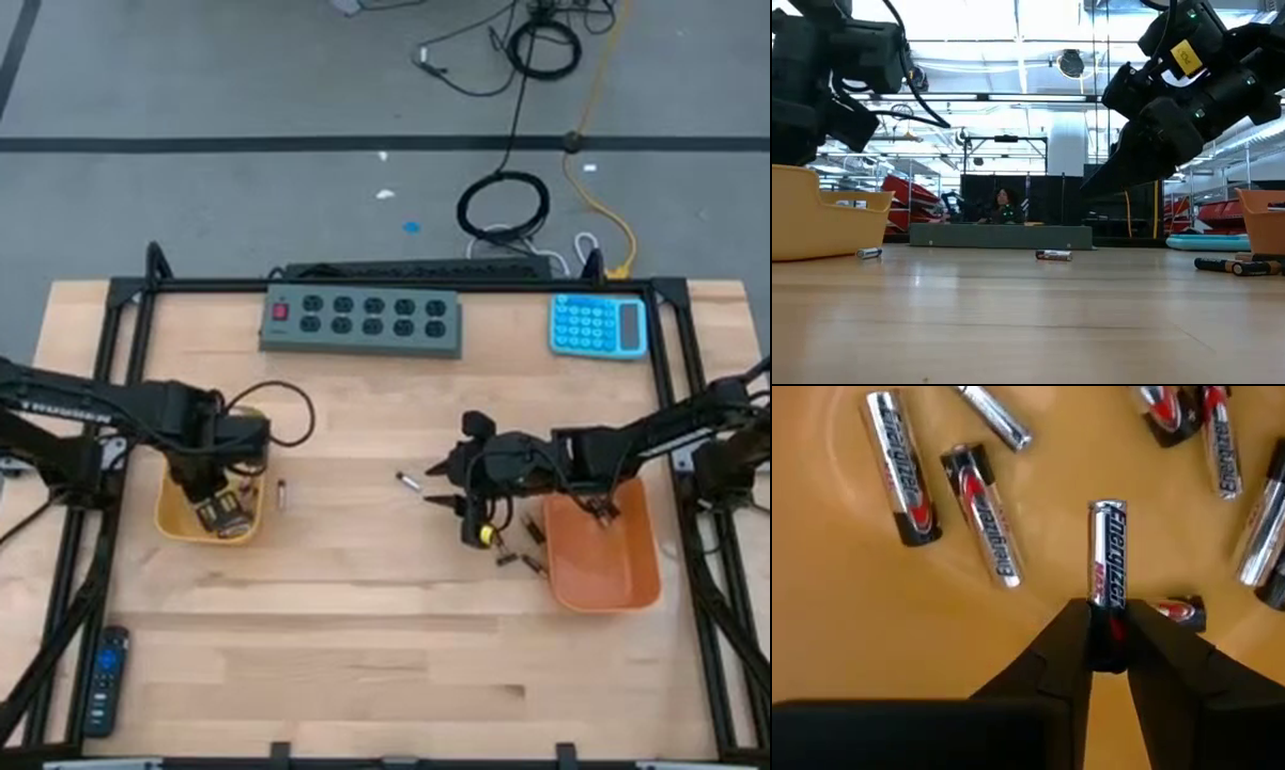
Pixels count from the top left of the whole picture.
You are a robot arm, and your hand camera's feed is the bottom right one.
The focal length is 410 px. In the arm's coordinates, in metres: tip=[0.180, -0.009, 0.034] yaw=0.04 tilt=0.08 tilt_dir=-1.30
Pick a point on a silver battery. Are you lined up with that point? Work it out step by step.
Silver battery: pixel (1107, 551)
Going straight down, the gripper lands at: (1107, 620)
Error right in the picture ≈ -0.001 m
Error up in the picture ≈ 0.021 m
Picture right, in the arm's axes = (cos(yaw), sin(yaw)) = (cos(0.04), sin(0.04)) = (0.999, 0.040)
Picture up, in the arm's axes = (-sin(yaw), cos(yaw)) = (-0.040, 0.999)
Move = error right * picture right + error up * picture up = -0.001 * (0.999, 0.040) + 0.021 * (-0.040, 0.999) = (-0.002, 0.021) m
Target = tip + move = (0.180, -0.009) + (-0.002, 0.021) = (0.178, 0.012) m
Length of the move = sqrt((-0.002)^2 + 0.021^2) = 0.021 m
Lined up (within 0.02 m)? 0.021 >= 0.02, so no
